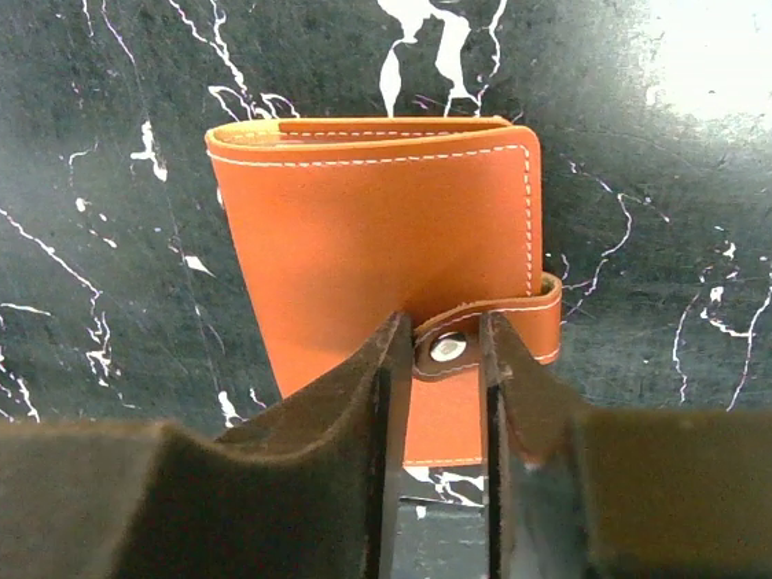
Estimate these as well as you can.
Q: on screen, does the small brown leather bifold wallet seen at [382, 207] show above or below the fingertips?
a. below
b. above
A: b
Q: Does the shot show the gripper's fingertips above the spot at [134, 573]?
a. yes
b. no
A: a
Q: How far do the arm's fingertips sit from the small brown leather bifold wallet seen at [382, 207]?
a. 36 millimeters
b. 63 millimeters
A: a
